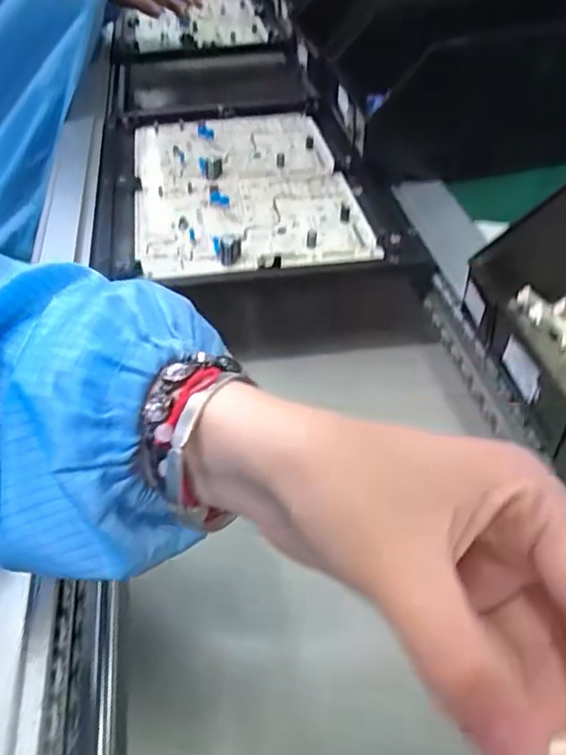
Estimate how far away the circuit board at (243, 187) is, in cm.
55.8
